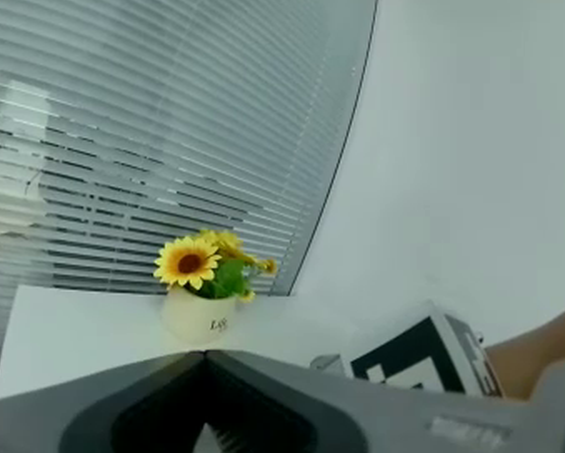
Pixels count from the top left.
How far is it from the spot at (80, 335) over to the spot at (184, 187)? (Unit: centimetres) 30.8 cm
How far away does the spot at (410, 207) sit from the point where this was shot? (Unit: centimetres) 66.0 cm
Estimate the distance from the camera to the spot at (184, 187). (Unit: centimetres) 43.9 cm
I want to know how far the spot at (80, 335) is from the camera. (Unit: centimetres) 23.7 cm
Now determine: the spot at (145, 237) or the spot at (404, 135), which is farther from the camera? the spot at (404, 135)
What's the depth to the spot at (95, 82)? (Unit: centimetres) 27.0 cm
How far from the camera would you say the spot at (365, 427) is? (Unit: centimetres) 6.6 cm
